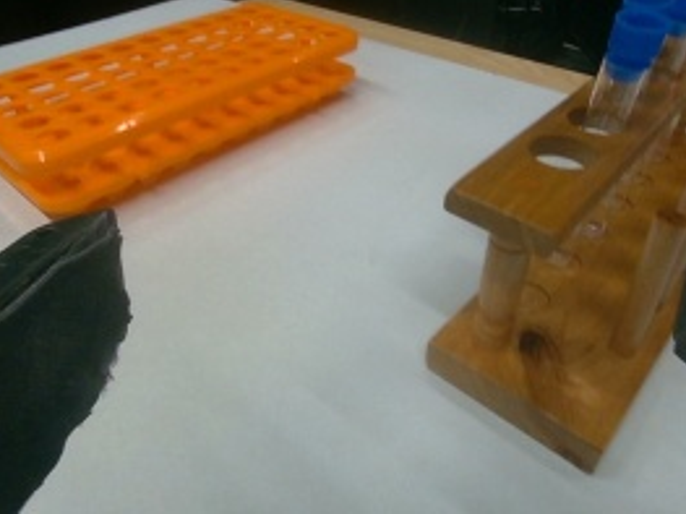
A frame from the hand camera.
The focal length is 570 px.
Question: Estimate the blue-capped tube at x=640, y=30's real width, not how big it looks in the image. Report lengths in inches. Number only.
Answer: 0.5

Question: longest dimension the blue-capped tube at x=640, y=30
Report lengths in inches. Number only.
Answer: 1.6

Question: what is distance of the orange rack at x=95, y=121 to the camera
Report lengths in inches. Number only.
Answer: 12.1

